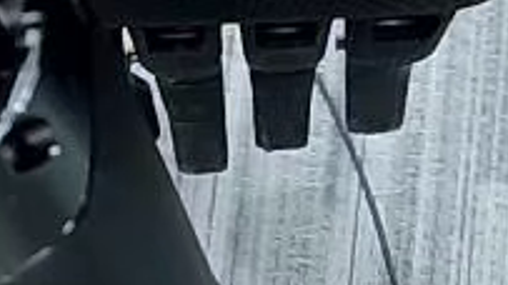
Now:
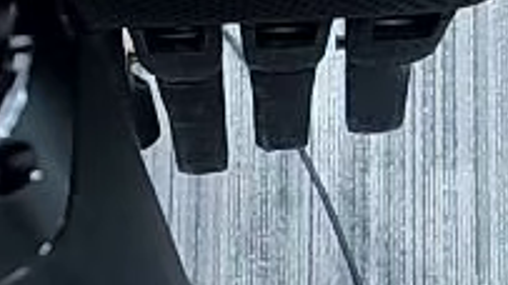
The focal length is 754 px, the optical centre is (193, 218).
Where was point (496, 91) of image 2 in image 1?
out of view
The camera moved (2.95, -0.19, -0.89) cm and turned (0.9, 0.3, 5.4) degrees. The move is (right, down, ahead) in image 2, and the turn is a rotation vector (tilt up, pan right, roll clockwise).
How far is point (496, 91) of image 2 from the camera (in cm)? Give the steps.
Match in image 1: out of view, so can't triangulate
Depth by eye ≈ 57.7 cm
